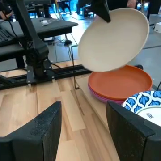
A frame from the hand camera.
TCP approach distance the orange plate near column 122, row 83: 0.357 m
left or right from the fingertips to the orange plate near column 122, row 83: Right
